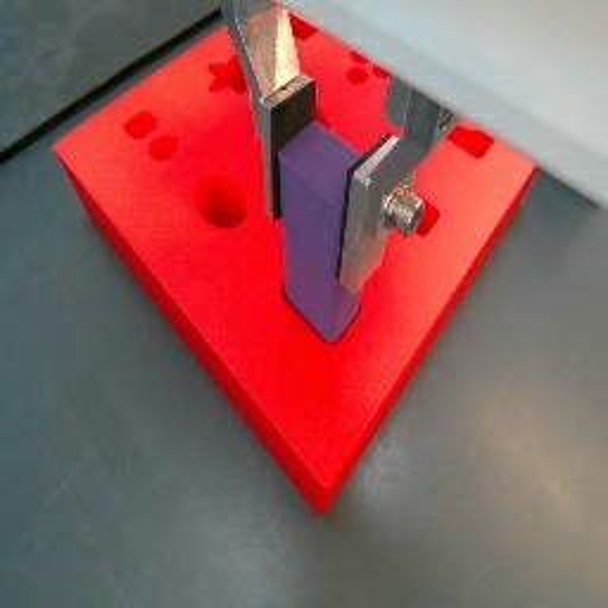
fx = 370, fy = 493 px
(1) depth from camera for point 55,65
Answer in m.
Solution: Roughly 0.308 meters.
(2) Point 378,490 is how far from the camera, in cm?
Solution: Roughly 19.4 centimeters.
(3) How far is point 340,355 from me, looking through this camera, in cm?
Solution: Roughly 17.1 centimeters.
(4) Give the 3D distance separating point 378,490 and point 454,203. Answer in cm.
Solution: Roughly 12.6 centimeters.
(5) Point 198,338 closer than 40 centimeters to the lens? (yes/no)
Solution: Yes.
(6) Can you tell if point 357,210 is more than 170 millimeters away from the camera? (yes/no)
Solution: No.
